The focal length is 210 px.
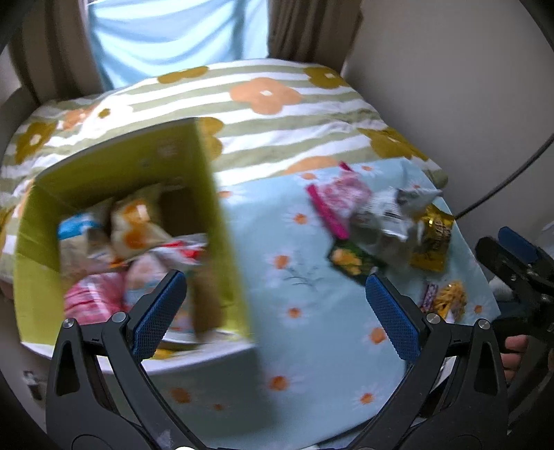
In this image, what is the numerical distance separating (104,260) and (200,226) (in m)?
0.150

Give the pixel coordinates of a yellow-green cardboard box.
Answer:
(215, 222)

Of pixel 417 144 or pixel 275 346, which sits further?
pixel 417 144

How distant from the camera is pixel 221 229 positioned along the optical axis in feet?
0.581

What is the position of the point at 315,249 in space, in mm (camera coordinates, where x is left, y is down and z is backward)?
(-54, 52, -300)

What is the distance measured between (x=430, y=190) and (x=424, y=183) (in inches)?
7.05

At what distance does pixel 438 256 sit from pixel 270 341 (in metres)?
0.305

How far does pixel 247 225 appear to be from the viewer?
0.306m

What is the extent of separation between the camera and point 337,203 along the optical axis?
0.307 metres

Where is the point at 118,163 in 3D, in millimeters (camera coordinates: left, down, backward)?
(216, -67, -224)

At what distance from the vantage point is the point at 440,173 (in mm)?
577

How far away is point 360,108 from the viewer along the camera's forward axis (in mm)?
806

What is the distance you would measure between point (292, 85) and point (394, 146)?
0.532 metres

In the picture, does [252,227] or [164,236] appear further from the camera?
[252,227]

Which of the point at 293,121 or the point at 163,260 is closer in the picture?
the point at 163,260

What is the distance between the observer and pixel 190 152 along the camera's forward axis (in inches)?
10.22

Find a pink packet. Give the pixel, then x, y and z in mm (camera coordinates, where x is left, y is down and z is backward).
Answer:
[338, 201], at (-89, -17, -307)

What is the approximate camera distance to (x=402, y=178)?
1.309 feet

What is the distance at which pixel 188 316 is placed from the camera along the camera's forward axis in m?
0.181
